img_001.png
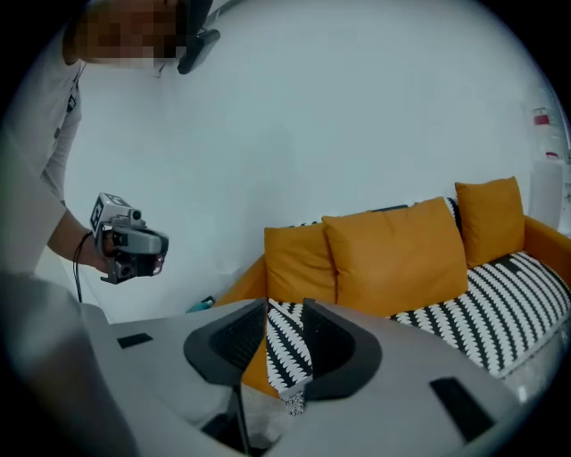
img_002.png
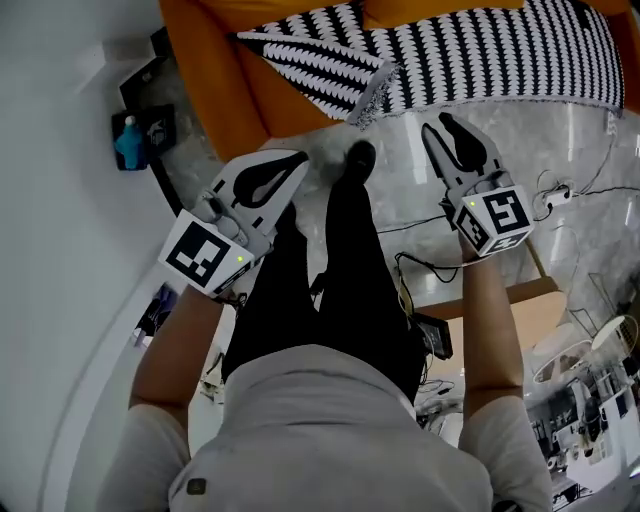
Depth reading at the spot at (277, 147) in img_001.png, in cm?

67.8 centimetres.

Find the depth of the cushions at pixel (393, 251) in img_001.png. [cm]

35.1 centimetres.

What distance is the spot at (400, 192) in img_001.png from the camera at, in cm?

54.3 centimetres.

